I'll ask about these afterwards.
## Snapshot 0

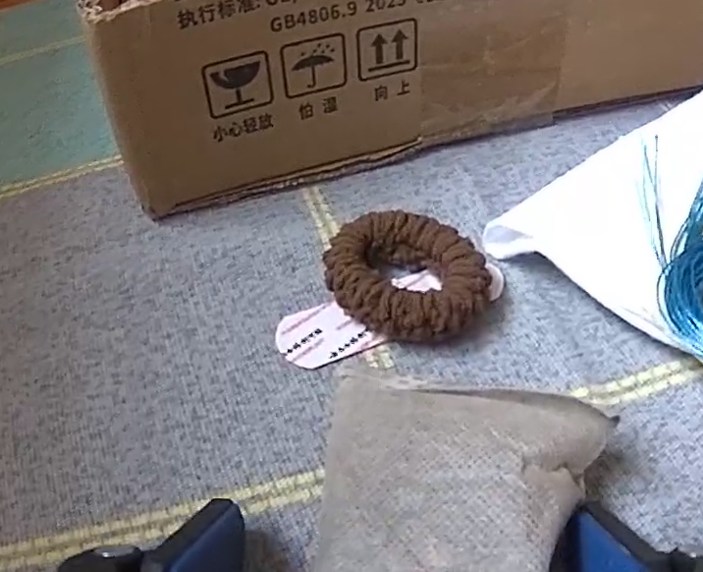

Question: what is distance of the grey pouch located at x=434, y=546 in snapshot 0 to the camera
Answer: About 13.4 centimeters from the camera.

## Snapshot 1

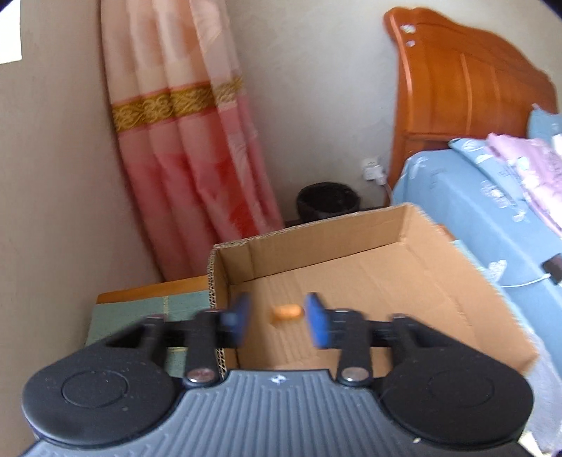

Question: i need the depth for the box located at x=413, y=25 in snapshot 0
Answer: 22.4 centimeters, roughly.

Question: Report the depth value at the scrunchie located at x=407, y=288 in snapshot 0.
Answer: Its depth is about 21.2 centimeters.

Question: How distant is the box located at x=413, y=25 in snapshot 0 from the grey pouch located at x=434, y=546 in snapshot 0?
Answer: ~16.2 centimeters

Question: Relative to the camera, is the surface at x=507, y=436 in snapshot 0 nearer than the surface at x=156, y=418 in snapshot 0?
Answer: yes

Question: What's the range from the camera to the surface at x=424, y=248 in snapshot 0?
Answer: 21.0 centimeters or so.

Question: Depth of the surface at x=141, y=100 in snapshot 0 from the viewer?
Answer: The depth is 20.9 centimeters.

